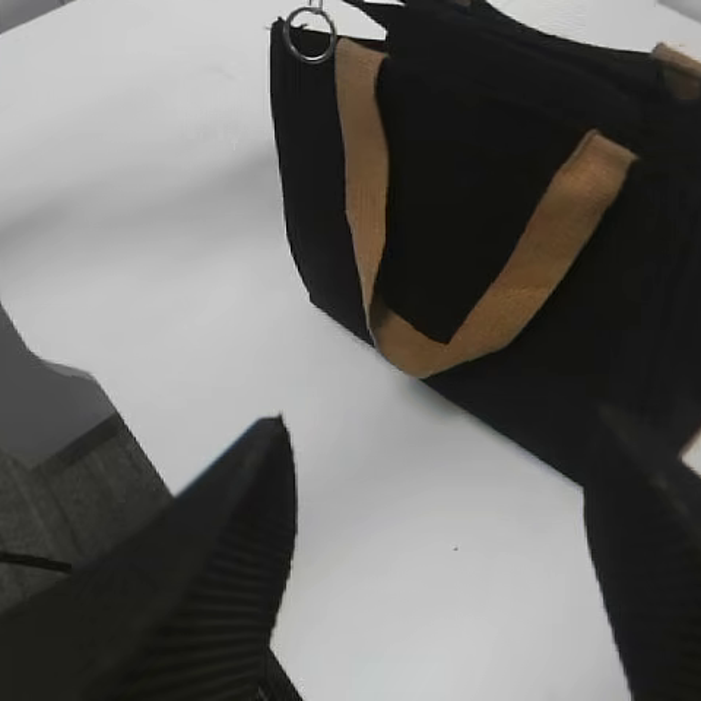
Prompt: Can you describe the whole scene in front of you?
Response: I see a black bag with tan straps resting on a smooth white surface, with a metal ring near one of its top corners. My dark, ridged gripper fingers show at the bottom of the view. A grey, darker area is visible past the surface's edge on the left.

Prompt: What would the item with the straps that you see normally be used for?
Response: It is normally used for carrying things.

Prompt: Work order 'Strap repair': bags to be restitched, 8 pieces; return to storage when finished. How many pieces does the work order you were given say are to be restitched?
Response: 8 pieces

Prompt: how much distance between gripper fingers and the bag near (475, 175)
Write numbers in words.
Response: Twenty-three centimetres

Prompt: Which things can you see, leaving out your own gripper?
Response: A black bag with tan straps, a metal ring and a white surface.

